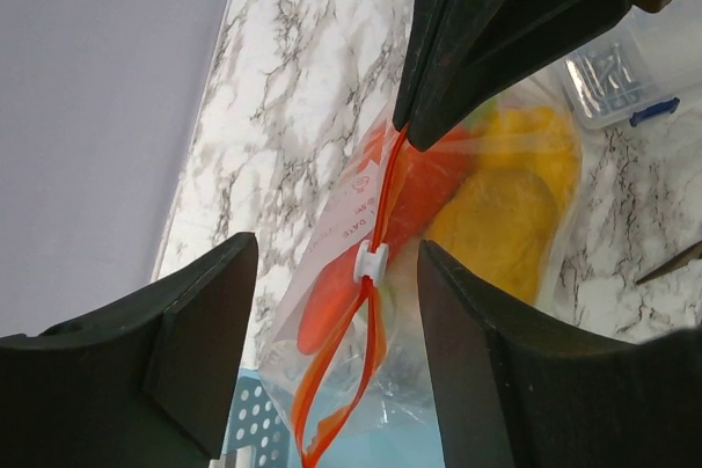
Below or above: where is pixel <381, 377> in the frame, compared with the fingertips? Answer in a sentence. In the frame, pixel <381, 377> is below the fingertips.
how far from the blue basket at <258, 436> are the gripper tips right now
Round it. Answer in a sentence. From the end effector fingertips to the blue basket at <258, 436> it is 30cm.
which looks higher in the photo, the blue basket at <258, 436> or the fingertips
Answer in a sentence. The fingertips are higher in the photo.
